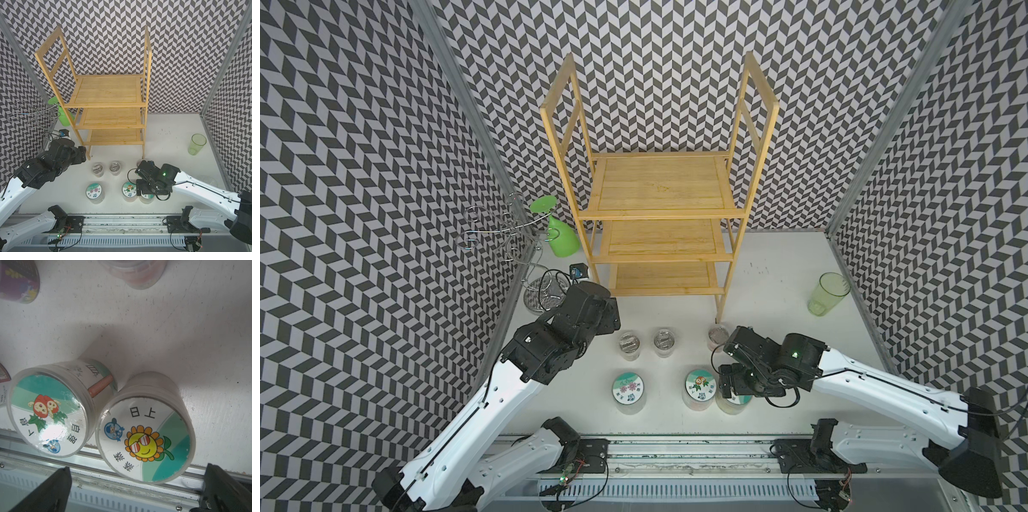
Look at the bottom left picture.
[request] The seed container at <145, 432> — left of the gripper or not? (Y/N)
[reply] N
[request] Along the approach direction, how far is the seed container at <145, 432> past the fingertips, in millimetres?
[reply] 14 millimetres
